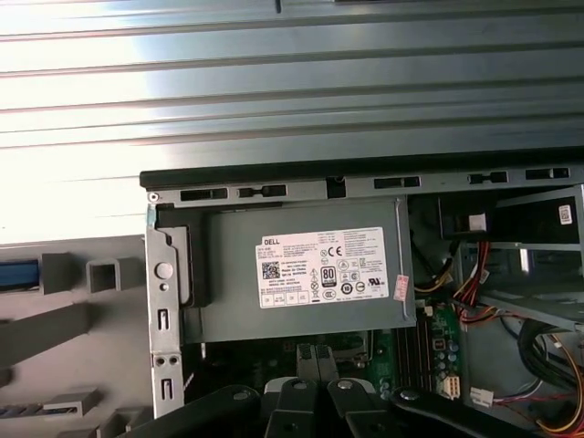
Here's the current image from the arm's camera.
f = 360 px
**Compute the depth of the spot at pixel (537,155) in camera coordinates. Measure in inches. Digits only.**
8.4

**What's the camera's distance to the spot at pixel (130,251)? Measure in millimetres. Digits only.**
367

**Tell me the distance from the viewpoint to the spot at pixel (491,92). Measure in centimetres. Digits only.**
39.0

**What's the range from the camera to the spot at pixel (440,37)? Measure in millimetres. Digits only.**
390

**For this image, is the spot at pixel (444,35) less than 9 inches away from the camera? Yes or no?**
no

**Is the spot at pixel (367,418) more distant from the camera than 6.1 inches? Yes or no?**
no

